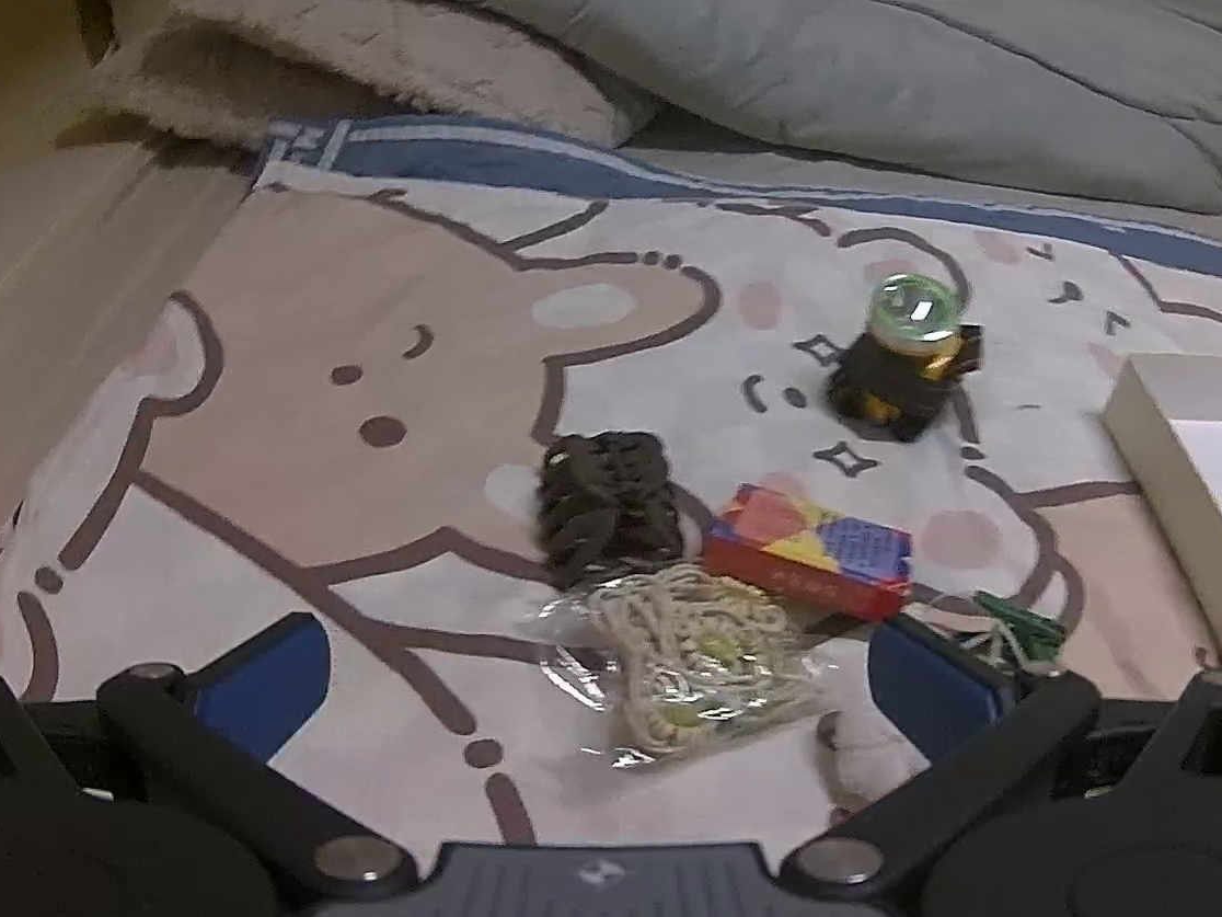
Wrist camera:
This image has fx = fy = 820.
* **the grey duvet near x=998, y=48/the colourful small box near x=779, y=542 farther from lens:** The grey duvet.
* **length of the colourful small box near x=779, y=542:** 0.09 m.
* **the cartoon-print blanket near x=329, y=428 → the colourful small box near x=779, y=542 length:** 0.23 m.
